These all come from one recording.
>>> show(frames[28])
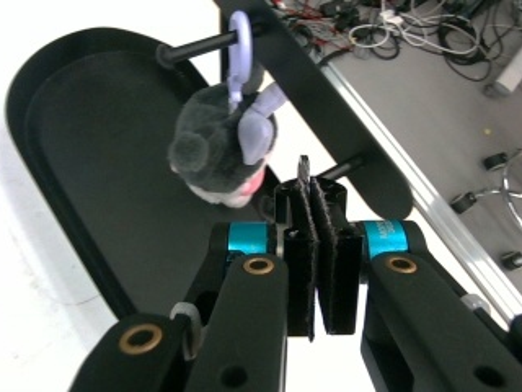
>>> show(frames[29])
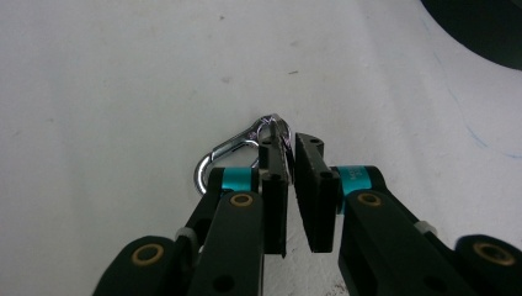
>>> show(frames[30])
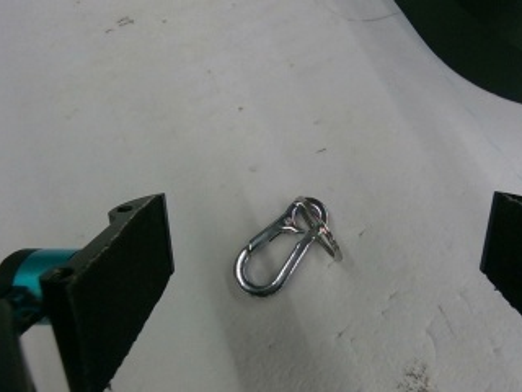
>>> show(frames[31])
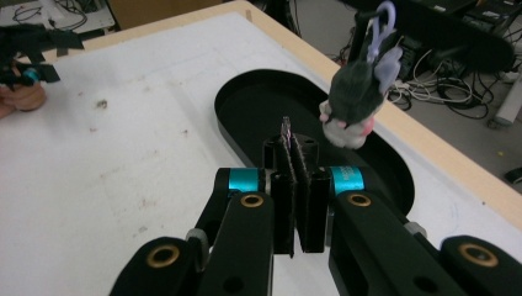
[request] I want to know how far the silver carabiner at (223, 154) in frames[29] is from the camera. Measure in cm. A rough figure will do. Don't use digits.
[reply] twelve centimetres
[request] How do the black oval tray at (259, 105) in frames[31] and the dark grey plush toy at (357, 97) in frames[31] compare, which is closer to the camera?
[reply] the dark grey plush toy
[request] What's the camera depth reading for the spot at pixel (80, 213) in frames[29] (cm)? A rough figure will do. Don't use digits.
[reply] eleven centimetres
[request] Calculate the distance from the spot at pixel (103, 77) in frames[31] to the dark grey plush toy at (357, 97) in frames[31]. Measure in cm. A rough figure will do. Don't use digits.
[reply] forty-three centimetres
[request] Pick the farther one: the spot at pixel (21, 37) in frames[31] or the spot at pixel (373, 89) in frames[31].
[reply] the spot at pixel (21, 37) in frames[31]
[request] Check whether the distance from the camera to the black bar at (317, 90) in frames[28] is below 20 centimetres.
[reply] yes
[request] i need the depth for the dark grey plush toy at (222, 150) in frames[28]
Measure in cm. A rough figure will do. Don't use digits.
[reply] eighteen centimetres
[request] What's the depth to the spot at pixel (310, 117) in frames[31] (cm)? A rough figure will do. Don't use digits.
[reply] thirty-nine centimetres
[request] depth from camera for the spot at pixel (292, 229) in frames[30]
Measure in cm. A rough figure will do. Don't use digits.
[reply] fifteen centimetres
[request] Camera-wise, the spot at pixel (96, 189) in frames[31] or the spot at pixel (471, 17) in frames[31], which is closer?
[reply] the spot at pixel (96, 189) in frames[31]
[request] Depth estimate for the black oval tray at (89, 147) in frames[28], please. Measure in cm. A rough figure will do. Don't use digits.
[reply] thirty centimetres
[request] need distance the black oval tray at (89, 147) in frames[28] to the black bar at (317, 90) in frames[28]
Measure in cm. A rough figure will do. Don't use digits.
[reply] twenty-four centimetres
